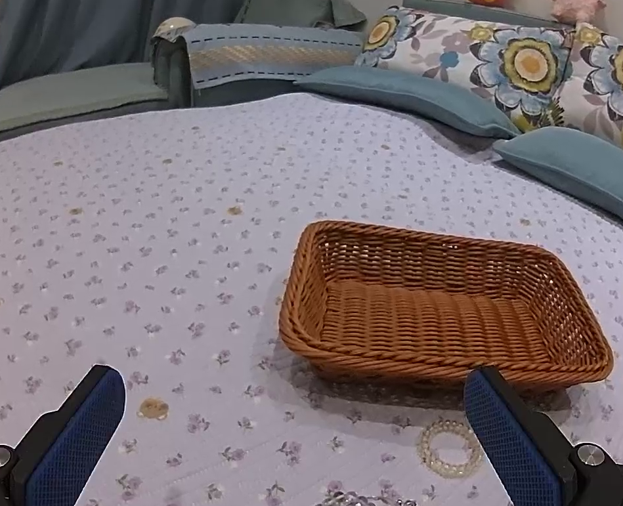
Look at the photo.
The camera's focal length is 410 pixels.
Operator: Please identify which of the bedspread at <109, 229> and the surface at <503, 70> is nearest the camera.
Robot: bedspread at <109, 229>
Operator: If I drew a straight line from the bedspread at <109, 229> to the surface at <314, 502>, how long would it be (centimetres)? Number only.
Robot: 40.0
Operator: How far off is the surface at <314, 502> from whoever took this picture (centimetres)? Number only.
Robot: 22.4
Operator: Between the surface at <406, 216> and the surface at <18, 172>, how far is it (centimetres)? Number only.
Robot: 67.8
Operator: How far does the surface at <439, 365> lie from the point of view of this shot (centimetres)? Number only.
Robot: 26.9
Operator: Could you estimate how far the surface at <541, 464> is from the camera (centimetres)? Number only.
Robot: 6.8
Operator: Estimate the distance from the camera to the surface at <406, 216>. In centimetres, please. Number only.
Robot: 58.6
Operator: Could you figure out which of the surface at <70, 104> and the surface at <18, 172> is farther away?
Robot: surface at <70, 104>
